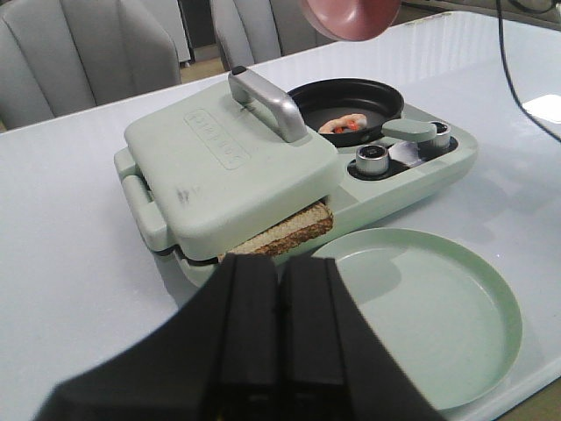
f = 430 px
Quick sanity check: the surface at column 327, row 31 more than 90 cm out from the camera? Reply YES or NO.
NO
Need the farther of the surface at column 255, row 310 and the surface at column 443, row 324 from the camera. Tell me briefly.
The more distant is the surface at column 443, row 324.
Can you tell how far the surface at column 463, row 34 is from the camera in cm? Tell me briefly.
About 95.3 cm from the camera.
Compute the depth of the surface at column 189, row 104 in camera coordinates. (in cm) Tell me briefly.
Roughly 52.0 cm from the viewpoint.
Is the surface at column 445, row 223 more than 90 cm from where the picture was taken? Reply YES or NO.
NO
Find the distance between the surface at column 463, row 34 and the surface at column 443, row 324. (in cm) Tell me briefly.
It's about 79.4 cm.
How far off is the surface at column 493, row 183 from whoever took this picture in cm? Tell me briefly.
51.3 cm.
distance from the surface at column 255, row 310 to the surface at column 493, row 183 in cm? Tell me briefly.
approx 49.6 cm
